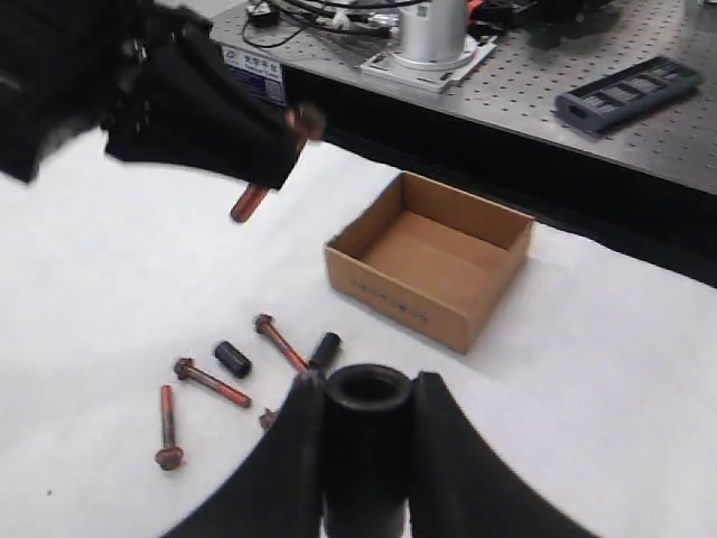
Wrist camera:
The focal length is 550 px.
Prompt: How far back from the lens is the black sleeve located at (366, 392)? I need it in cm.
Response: approximately 11.0 cm

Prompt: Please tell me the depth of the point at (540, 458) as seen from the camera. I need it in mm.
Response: approximately 386 mm

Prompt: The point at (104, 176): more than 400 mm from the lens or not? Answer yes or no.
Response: yes

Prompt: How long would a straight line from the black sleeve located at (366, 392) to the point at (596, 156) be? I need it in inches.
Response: approximately 19.9 in

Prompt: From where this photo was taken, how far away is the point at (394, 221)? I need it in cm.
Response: approximately 54.3 cm

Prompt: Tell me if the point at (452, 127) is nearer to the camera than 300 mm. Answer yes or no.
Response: no

